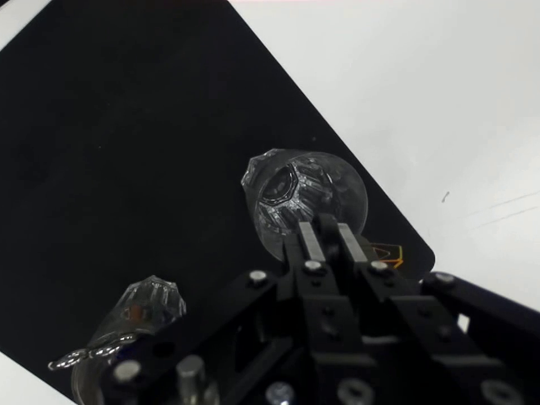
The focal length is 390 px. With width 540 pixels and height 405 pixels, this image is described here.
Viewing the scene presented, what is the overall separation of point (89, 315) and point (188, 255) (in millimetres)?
110

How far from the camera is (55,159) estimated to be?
322 mm

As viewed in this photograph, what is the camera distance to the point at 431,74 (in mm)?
378

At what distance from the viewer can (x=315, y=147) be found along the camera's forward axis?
1.213 feet

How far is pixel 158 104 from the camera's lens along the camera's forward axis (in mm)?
330

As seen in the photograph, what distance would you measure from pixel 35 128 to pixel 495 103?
43.3 cm

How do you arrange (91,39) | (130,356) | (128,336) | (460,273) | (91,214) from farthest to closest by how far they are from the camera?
(460,273) → (91,214) → (91,39) → (128,336) → (130,356)

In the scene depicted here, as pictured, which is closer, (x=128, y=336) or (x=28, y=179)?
(x=128, y=336)

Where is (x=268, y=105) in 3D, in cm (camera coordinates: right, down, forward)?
(-0.2, -8.8, 35.1)

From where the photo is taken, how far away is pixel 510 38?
1.269 ft

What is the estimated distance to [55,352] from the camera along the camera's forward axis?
360mm

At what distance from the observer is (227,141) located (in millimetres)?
350

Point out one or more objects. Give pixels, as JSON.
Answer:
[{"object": "scissors", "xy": [326, 221]}]

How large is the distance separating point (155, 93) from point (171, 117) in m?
0.03

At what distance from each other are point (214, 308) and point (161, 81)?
270 millimetres

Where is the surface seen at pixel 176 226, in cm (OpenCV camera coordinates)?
(-8.8, 2.3, 35.8)

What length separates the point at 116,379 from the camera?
78mm
